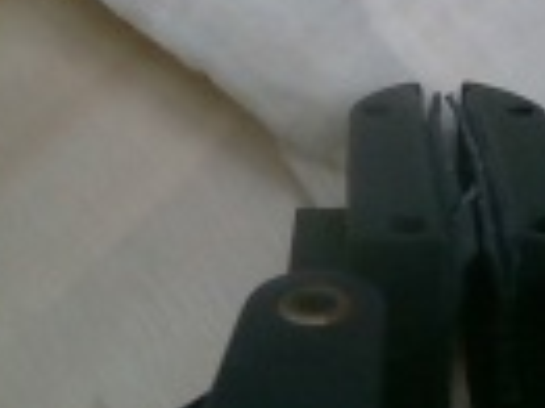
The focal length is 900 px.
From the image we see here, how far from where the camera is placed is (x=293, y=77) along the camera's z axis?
10.3 centimetres

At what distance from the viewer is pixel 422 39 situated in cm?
11.3

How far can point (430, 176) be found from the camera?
7.9cm

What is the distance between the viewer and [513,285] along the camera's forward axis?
0.073 meters

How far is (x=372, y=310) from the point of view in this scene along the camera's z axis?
67 millimetres

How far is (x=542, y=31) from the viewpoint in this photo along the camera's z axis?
0.117 meters

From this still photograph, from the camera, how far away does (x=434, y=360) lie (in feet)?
0.250

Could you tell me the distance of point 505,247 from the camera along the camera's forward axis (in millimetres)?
74

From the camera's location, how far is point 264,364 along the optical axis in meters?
0.063
